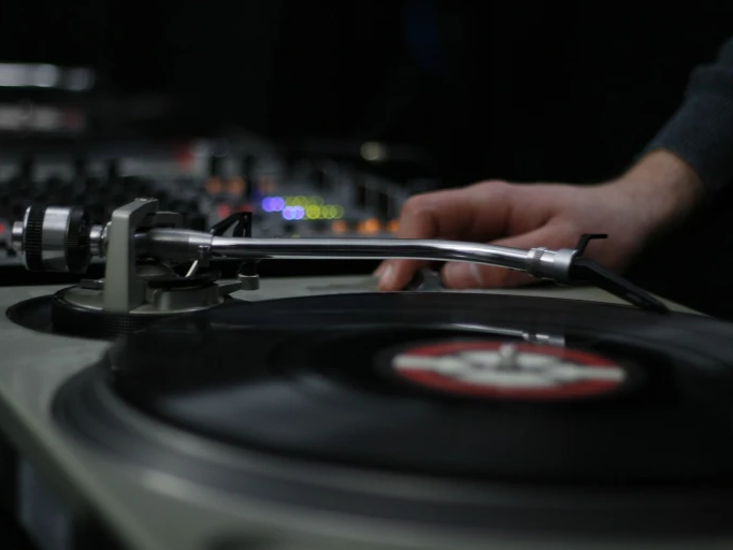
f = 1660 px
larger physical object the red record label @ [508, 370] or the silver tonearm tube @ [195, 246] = silver tonearm tube
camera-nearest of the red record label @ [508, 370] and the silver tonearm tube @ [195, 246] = red record label
